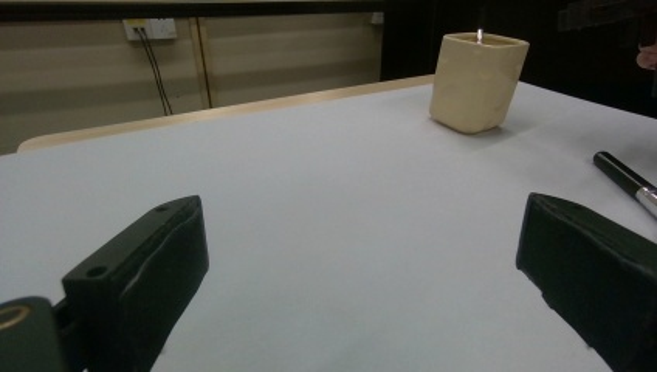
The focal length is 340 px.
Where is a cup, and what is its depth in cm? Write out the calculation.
Location: (478, 82)
Endpoints: (434, 73), (513, 91)
Apparent size = √((513 - 434)² + (91 - 73)²) = 81 px
True size ≈ 9.7 cm
Depth = focal length · true size / apparent size = 340 · 9.7 / 81 = 40.7 cm
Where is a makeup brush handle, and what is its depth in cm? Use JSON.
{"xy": [625, 175], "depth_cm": 33.2}
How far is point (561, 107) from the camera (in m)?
0.530
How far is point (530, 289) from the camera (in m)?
0.225
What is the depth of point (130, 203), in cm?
28.7
